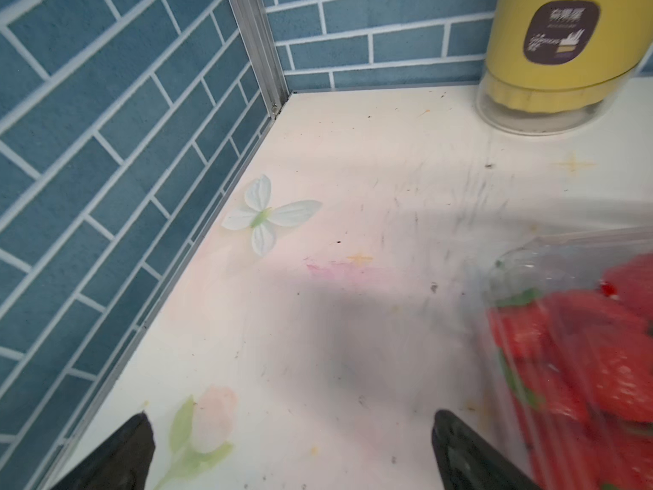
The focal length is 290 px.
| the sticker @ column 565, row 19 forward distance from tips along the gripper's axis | 0.188 metres |
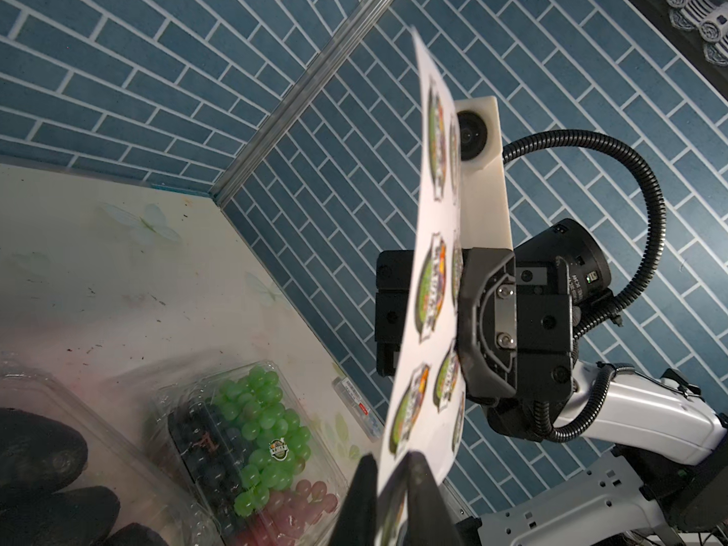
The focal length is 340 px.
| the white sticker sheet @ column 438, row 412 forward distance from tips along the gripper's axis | 0.014 metres |
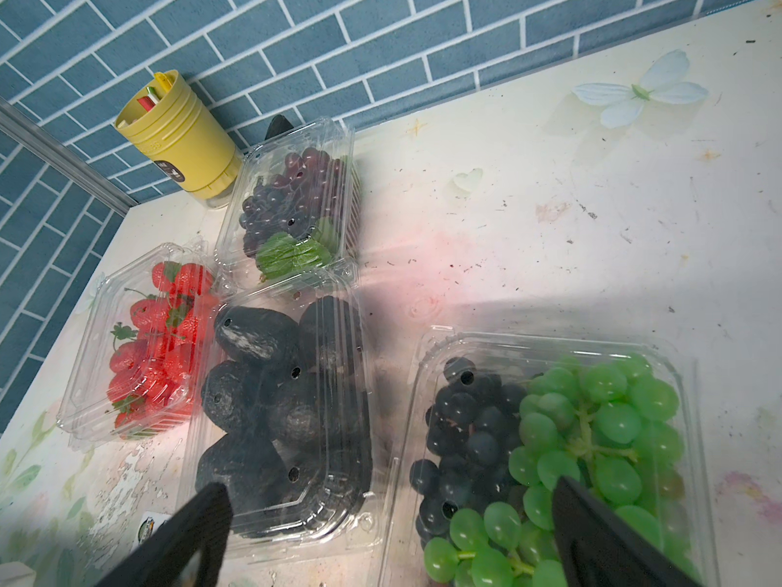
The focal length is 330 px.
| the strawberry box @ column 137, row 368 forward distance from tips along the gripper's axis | 0.223 metres |
